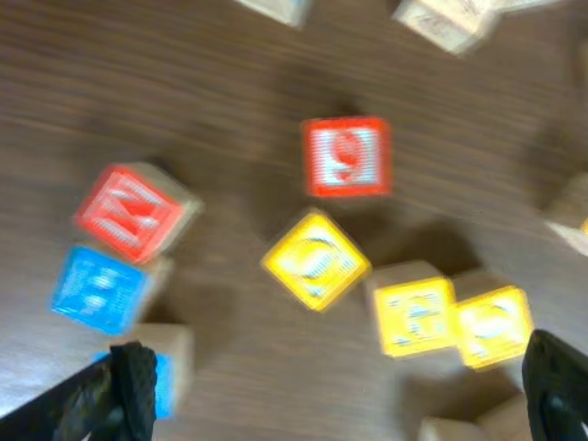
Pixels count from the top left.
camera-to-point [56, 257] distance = 20.1 centimetres.
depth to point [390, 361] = 20.1 centimetres.
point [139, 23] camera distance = 18.4 centimetres.
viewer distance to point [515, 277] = 19.3 centimetres.
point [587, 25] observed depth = 17.5 centimetres.
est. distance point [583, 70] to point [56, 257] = 26.9 centimetres.
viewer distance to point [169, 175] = 19.3 centimetres.
